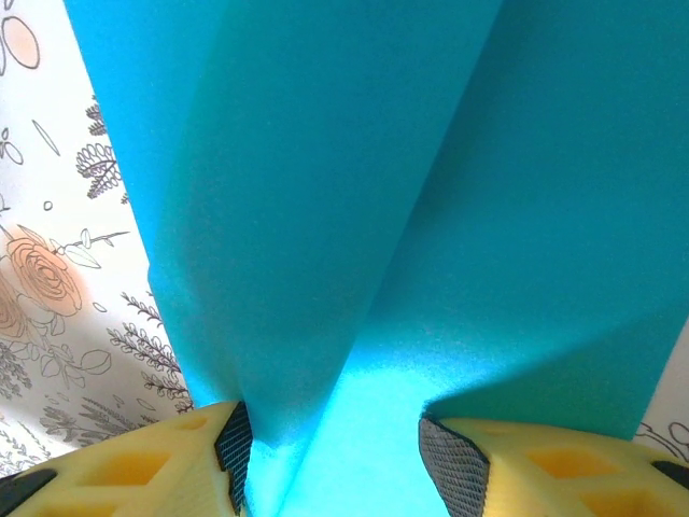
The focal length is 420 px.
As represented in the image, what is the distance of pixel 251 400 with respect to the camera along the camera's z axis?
0.099m

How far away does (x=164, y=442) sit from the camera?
0.233 feet

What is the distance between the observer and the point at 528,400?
0.074 m

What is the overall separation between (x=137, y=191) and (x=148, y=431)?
4.7 cm

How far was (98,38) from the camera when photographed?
7.2cm

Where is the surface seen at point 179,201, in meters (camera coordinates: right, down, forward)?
(-0.033, -0.011, 0.081)

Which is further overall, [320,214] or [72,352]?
[72,352]

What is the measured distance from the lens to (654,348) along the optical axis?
6.2cm

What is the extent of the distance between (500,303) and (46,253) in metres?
0.115

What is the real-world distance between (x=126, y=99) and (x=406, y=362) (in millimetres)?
71

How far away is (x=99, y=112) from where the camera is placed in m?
0.081

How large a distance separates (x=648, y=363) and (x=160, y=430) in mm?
82

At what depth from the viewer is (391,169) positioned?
6.3 cm

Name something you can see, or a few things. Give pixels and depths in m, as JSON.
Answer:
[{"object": "plane", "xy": [377, 215], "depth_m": 0.068}]

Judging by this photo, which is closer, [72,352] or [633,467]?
[633,467]

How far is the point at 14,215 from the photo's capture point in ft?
0.360

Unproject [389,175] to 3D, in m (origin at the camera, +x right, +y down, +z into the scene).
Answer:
(0.006, -0.013, 0.064)

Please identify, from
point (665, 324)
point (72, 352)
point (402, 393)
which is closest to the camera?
point (665, 324)
